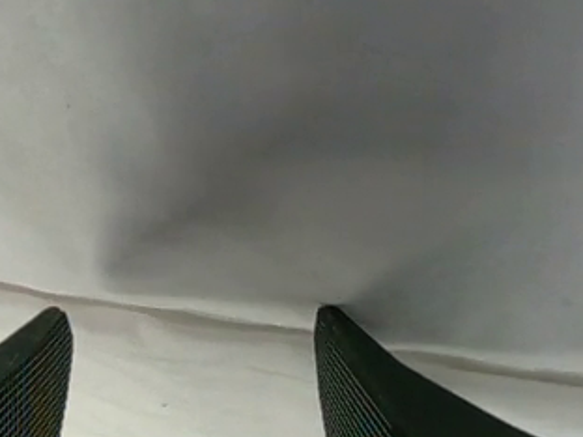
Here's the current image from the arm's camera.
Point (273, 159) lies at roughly 0.11 metres from the camera.
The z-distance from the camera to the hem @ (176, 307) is 0.16 metres.
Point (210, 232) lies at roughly 0.13 metres from the camera.
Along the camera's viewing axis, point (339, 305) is 0.14 metres out.
